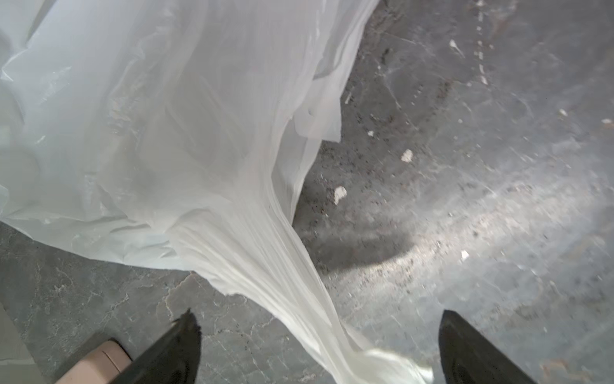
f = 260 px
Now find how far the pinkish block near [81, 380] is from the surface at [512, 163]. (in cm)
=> 43.4 centimeters or so.
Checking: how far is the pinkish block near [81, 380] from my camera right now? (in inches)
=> Somewhere near 11.5 inches.
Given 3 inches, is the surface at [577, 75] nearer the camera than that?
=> no
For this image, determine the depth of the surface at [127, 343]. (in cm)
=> I'd estimate 30.0 centimeters.
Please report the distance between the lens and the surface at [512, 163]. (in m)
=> Looks like 0.151 meters.
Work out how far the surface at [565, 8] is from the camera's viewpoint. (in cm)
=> Estimated at 12.8 centimeters.
